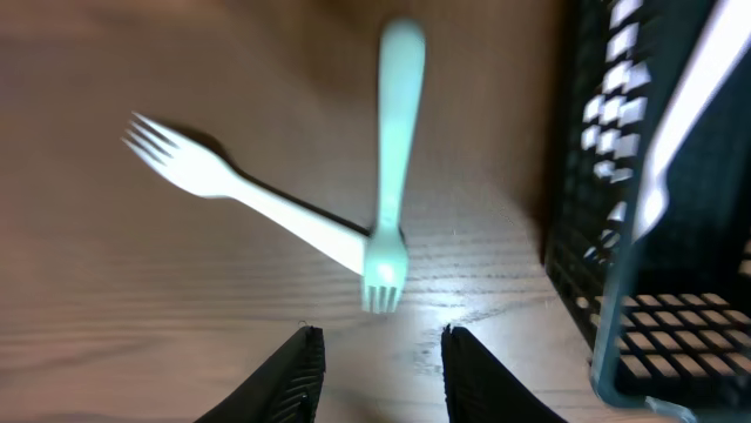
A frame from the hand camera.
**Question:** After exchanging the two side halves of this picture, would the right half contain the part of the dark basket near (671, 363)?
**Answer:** no

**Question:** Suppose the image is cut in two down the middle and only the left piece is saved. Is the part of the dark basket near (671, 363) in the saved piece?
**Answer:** no

